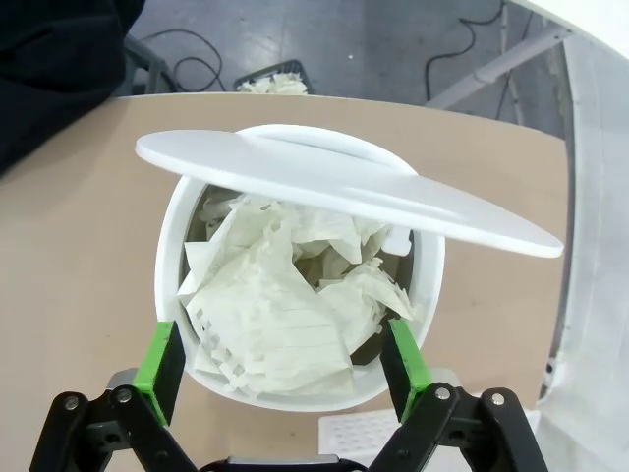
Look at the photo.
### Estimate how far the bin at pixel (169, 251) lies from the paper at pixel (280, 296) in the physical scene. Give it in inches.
about 2.0in

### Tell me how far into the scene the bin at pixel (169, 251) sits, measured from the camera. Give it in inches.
about 5.6in

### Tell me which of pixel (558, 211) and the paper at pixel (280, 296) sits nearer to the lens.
the paper at pixel (280, 296)

